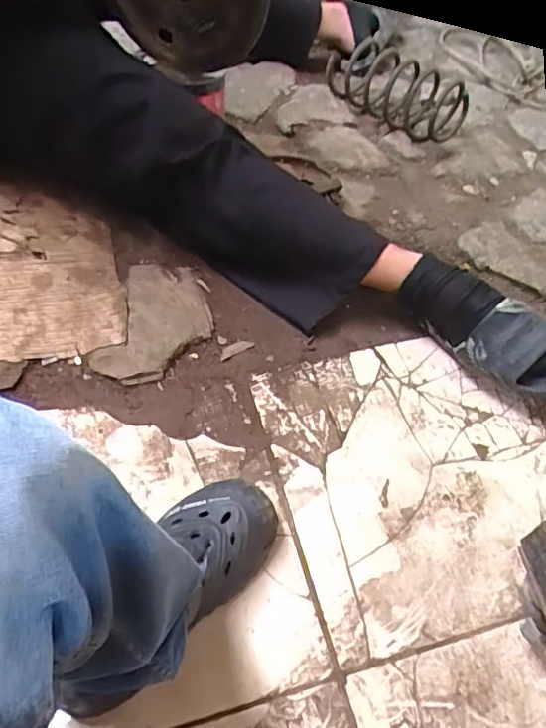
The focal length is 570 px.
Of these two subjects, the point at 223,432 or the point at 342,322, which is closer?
the point at 223,432

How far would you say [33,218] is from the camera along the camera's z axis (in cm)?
91.3

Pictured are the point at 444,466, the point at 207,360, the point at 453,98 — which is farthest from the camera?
the point at 453,98

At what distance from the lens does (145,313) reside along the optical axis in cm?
82.1

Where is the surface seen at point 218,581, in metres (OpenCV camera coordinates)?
(-0.056, 0.226, 0.589)

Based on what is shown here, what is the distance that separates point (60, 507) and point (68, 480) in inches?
0.45

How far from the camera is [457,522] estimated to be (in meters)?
0.694

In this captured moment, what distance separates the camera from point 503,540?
68.3 centimetres

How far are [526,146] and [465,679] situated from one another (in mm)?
1012

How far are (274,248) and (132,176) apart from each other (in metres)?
0.298

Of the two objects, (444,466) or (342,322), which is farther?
(342,322)

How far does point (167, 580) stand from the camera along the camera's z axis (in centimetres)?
39.1

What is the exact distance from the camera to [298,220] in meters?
0.844

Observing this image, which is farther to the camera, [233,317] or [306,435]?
[233,317]

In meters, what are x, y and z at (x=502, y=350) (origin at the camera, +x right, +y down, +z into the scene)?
(0.306, -0.018, 0.756)

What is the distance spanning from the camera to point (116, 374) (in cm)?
78.0

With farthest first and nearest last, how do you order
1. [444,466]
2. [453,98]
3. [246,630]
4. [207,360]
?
[453,98] → [207,360] → [444,466] → [246,630]

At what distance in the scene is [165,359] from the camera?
2.604 ft

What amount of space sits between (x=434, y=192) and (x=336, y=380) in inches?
18.19

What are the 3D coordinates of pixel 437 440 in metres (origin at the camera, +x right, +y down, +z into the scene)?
(0.220, 0.103, 0.759)

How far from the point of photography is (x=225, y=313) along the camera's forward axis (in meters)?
0.864

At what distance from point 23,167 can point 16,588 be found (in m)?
0.935

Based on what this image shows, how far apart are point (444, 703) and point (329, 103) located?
107.7cm
